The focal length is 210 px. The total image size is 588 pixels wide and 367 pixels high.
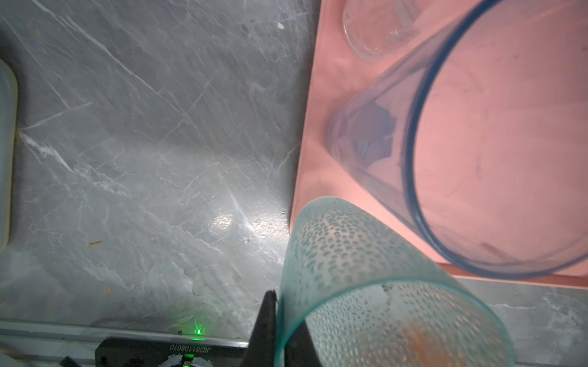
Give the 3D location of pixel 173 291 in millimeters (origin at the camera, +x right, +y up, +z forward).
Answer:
(-119, -107, 221)

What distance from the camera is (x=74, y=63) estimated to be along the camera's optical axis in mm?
171

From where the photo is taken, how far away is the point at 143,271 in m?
0.214

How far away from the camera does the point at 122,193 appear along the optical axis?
0.644ft

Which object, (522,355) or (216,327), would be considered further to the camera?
(522,355)

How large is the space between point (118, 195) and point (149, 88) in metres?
0.099

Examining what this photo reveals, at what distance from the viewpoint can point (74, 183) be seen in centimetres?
19.2

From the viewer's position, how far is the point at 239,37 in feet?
0.567

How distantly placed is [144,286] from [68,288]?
0.253 ft

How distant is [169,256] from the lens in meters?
0.212

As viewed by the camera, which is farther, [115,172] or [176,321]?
[176,321]

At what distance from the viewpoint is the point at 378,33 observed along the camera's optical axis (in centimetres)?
17.4

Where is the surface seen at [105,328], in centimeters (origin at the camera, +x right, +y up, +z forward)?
(-19.8, -14.9, 22.7)

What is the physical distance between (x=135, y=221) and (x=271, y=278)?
147 mm

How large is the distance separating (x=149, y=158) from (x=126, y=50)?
0.085 meters

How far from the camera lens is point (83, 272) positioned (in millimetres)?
211

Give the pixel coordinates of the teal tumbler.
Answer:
(366,279)

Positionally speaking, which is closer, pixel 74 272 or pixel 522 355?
pixel 74 272
